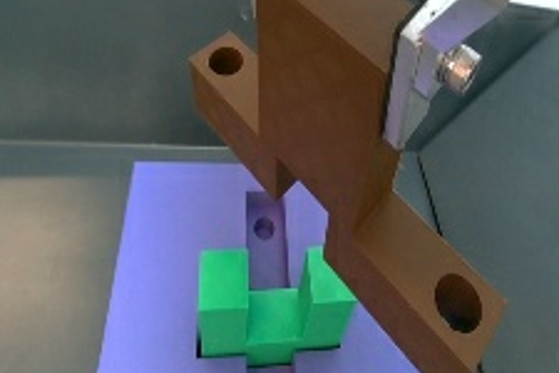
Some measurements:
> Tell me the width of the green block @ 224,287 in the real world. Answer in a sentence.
The real-world width of the green block @ 224,287 is close to 2.8 cm.
